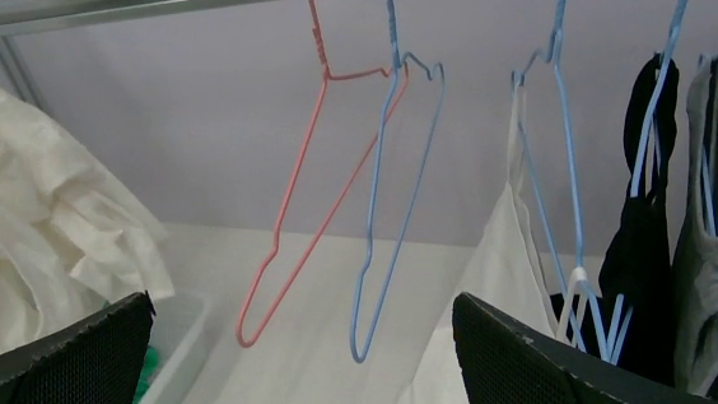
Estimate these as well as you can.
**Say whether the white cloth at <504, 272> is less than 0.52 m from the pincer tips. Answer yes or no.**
yes

